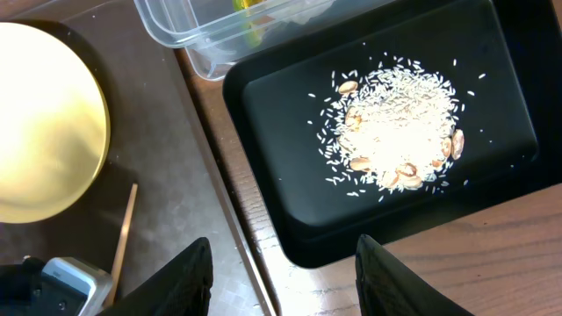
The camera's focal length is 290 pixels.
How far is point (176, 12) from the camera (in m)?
0.219
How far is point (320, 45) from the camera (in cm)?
26.2
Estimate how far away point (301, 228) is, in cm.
28.4
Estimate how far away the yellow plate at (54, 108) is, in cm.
27.7
